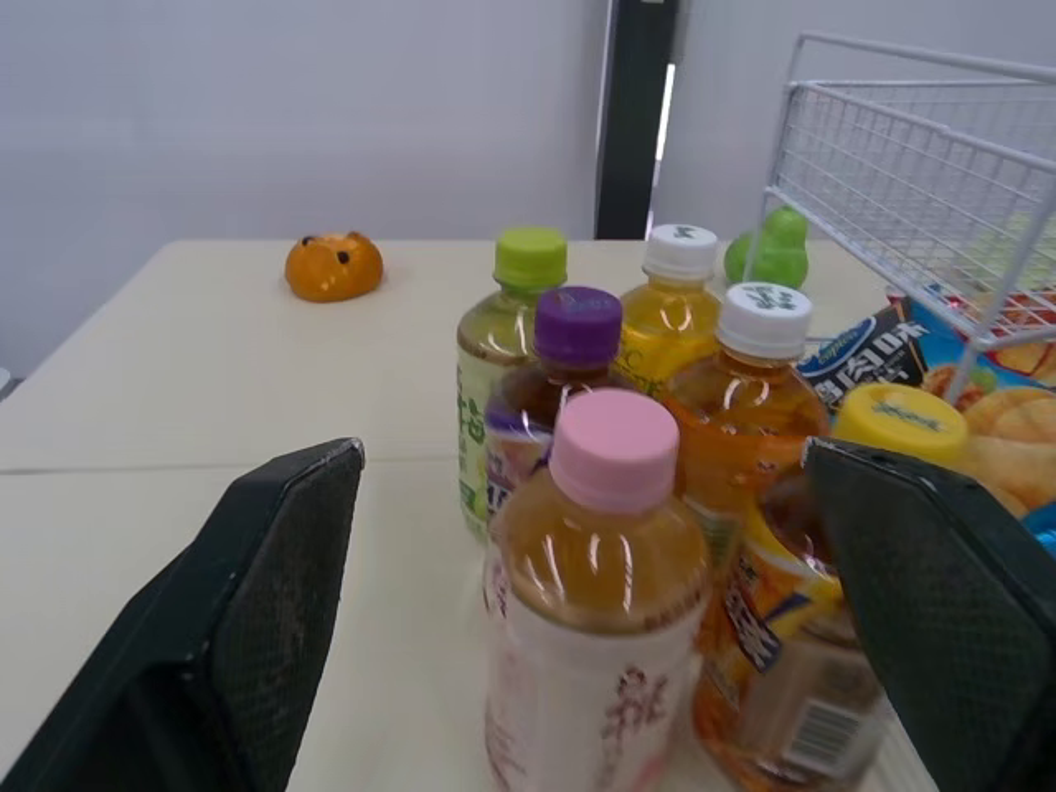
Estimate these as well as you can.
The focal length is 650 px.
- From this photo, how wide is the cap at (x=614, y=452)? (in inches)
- 1.2 in
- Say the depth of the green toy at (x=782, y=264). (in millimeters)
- 571 mm
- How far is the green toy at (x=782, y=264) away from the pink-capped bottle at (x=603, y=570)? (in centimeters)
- 48.4 cm
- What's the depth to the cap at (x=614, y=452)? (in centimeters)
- 15.4 cm
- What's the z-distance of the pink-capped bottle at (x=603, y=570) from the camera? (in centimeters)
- 16.4 cm
